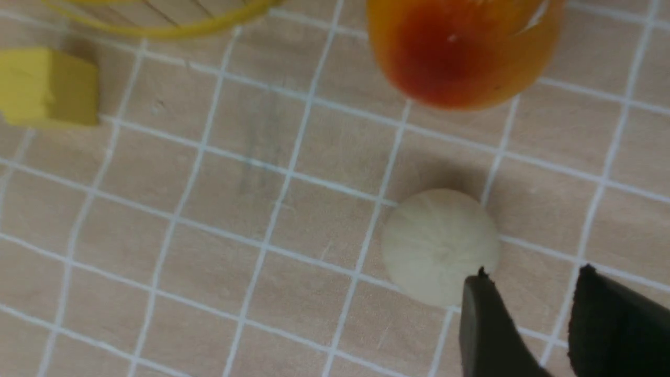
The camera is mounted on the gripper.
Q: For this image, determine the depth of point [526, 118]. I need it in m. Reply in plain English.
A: From the viewpoint of this photo, point [526, 118] is 0.230 m away.
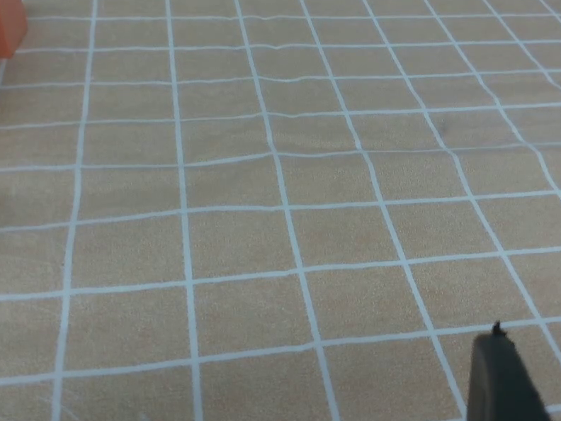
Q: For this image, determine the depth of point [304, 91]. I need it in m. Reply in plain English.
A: From the viewpoint of this photo, point [304, 91] is 0.388 m away.
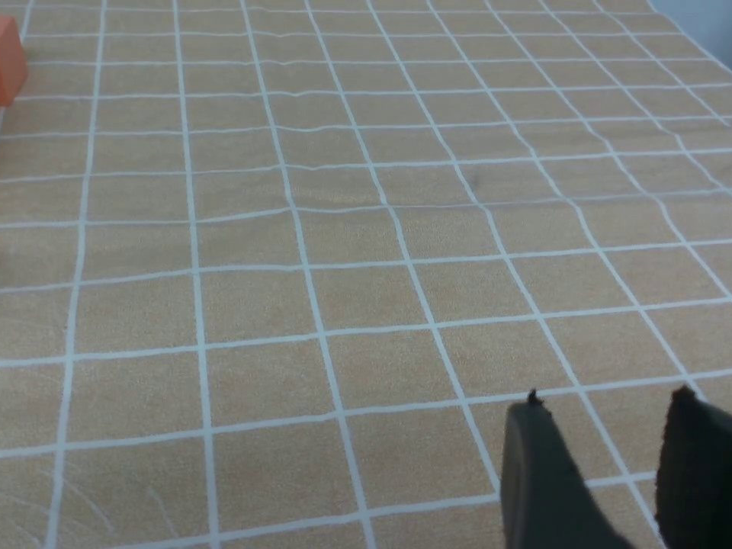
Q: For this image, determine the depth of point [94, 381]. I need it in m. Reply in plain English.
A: From the viewpoint of this photo, point [94, 381] is 0.251 m away.
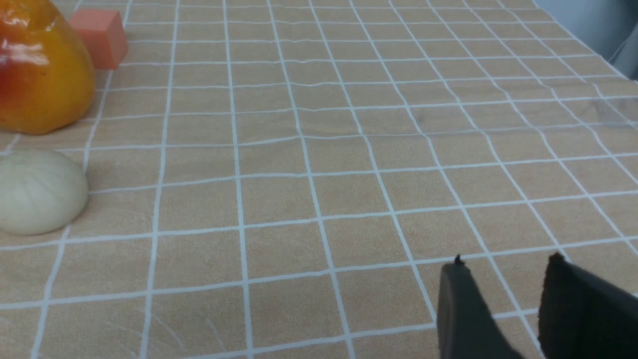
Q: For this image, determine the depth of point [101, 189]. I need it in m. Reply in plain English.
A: From the viewpoint of this photo, point [101, 189] is 0.285 m away.
